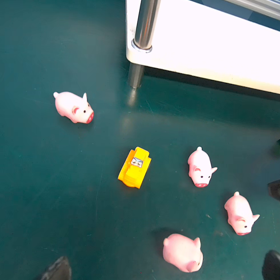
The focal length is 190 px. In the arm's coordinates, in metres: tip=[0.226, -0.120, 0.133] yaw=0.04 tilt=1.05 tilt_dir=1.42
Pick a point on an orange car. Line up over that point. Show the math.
Orange car: pixel (135, 167)
Going straight down, the gripper lands at: (124, 274)
Error right in the image: about -0.002 m
Error up in the image: about 0.098 m
Image right, in the arm's axes = (cos(yaw), sin(yaw)) = (cos(0.04), sin(0.04)) = (0.999, 0.040)
Image up, in the arm's axes = (-sin(yaw), cos(yaw)) = (-0.040, 0.999)
Move = error right * image right + error up * image up = -0.002 * (0.999, 0.040) + 0.098 * (-0.040, 0.999) = (-0.006, 0.098) m
New position = tip + move = (0.226, -0.120) + (-0.006, 0.098) = (0.220, -0.022) m
Length of the move = sqrt((-0.006)^2 + 0.098^2) = 0.098 m
Lined up before moving (within 0.02 m)? 0.098 >= 0.02, so no
